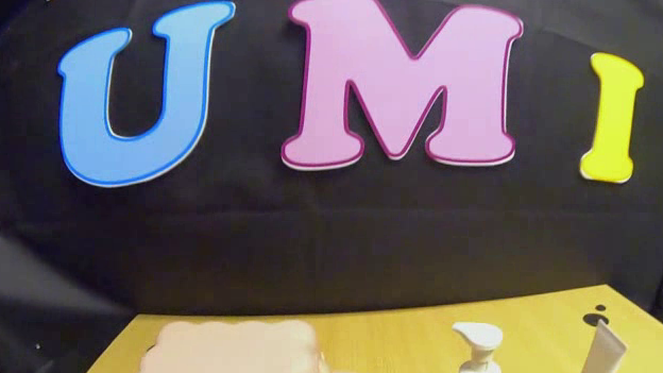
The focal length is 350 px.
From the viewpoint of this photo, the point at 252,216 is 53 cm away.
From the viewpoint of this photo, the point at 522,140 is 49 cm away.
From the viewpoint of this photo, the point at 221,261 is 56 cm away.
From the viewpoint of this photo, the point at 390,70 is 47 cm away.
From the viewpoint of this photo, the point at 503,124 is 48 cm away.
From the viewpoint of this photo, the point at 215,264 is 56 cm away.
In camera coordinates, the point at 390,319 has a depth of 56 cm.
